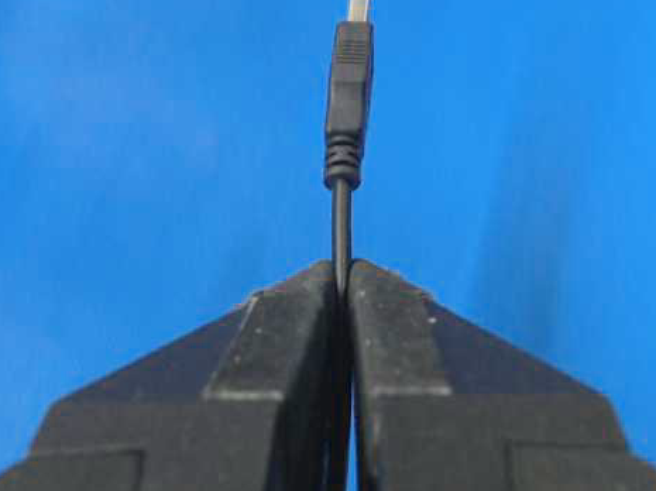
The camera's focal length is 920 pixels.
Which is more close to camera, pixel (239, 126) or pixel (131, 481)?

pixel (131, 481)

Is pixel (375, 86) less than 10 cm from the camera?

No

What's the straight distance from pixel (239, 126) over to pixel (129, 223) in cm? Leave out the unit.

4.2

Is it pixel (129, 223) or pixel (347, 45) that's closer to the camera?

pixel (347, 45)

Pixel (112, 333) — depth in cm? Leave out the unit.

23.4

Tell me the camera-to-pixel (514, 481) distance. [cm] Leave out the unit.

6.9

